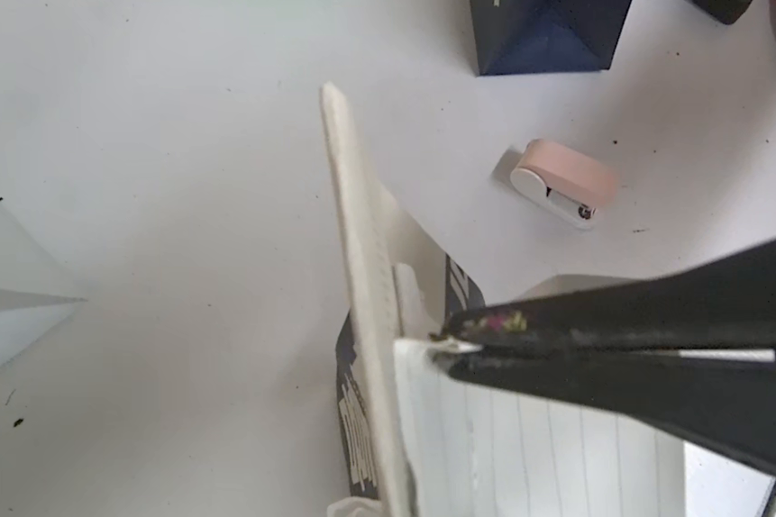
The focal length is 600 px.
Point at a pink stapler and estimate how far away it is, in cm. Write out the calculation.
Location: (562, 181)
Opposite edges: (517, 156), (608, 205)
Size in the image = sqrt((608 - 517)**2 + (205 - 156)**2) = 103 px
Physical size ~ 6.3 cm
Distance = focal length * physical size / size in the image = 600 * 6.3 / 103 = 36.7 cm
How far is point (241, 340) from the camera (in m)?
0.345
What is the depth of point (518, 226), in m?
0.394
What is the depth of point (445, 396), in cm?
12.2
